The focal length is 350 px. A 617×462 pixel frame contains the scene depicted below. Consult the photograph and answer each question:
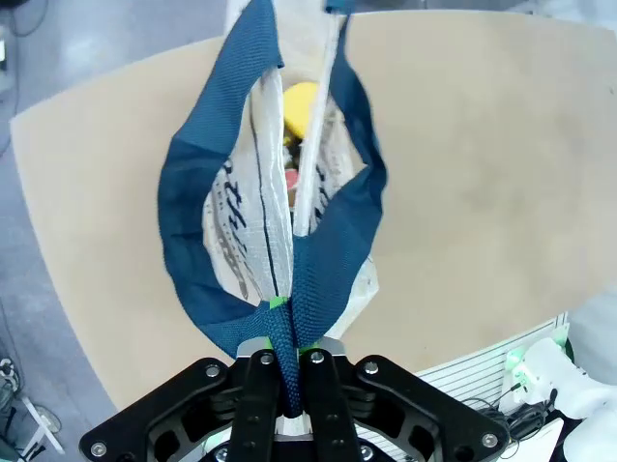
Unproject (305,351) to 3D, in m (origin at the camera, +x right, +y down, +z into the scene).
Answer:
(-0.001, 0.041, 0.115)

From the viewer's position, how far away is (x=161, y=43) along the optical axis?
112.5cm

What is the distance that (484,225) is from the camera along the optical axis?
0.524m

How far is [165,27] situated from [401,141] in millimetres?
1135

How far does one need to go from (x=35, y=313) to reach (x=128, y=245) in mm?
1478

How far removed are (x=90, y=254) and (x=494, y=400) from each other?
3.498 feet

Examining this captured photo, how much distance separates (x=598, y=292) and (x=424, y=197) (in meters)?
0.545

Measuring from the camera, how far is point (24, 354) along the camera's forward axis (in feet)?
4.601

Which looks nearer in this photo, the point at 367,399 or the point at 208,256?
the point at 367,399

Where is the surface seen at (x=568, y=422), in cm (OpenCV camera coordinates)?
(100.4, 73.7, 92.9)

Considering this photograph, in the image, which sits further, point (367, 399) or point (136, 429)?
point (367, 399)

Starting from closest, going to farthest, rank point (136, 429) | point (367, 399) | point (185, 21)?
point (136, 429) < point (367, 399) < point (185, 21)

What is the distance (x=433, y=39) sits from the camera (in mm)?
441

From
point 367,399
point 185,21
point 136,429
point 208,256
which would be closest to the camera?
point 136,429

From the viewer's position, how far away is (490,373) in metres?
0.811

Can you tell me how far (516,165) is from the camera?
50.4 centimetres

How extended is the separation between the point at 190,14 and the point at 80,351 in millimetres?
1623

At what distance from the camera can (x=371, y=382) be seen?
0.099 m

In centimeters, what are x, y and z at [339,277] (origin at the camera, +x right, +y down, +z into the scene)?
(1.2, 1.7, 12.9)

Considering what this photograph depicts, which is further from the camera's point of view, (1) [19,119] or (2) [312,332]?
(1) [19,119]

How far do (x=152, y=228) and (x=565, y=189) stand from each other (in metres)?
0.709

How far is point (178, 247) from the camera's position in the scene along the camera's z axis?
146mm

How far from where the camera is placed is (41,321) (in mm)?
1370
